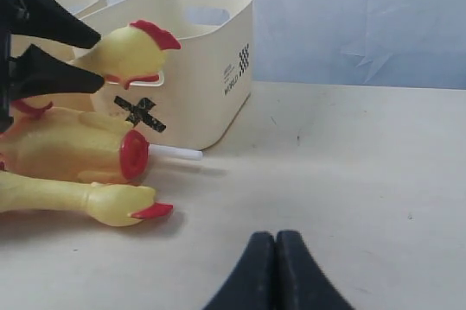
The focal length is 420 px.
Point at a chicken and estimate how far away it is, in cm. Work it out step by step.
Pixel: (130, 54)
Edges: (110, 33), (146, 81)
Size in pixels = √((146 − 110)² + (81 − 33)²) = 60 px
True size ≈ 5.2 cm
Depth = focal length × true size ÷ size in pixels = 420 × 5.2 ÷ 60 = 36.4 cm
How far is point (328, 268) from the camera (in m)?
0.357
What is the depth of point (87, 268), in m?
0.365
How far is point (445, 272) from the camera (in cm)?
35.1
